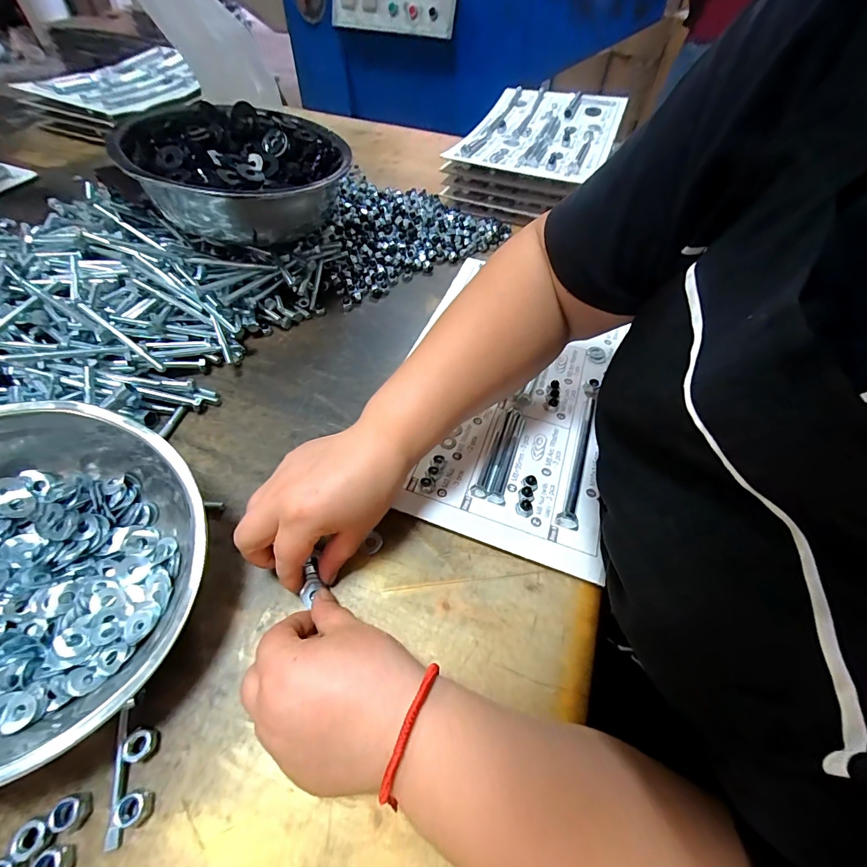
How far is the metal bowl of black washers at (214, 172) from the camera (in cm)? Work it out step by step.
Opposite edges: (105, 141), (336, 199)
Real span: about 28.3 cm
Apparent span = sqrt((336 - 105)^2 + (199 - 141)^2) = 238 px
Focal length: about 400 px
Distance from the camera = focal length * real span / apparent span = 400 * 28.3 / 238 = 47.6 cm
